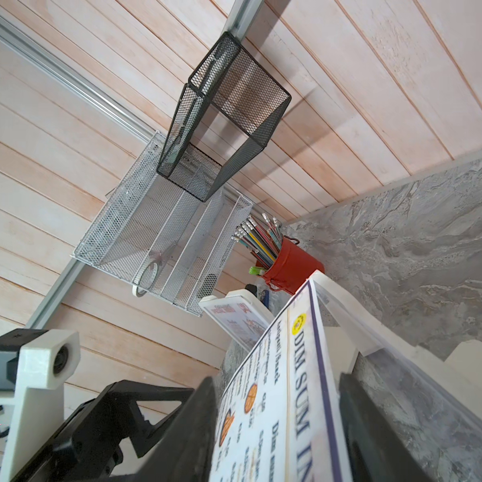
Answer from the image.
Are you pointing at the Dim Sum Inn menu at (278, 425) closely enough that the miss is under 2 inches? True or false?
true
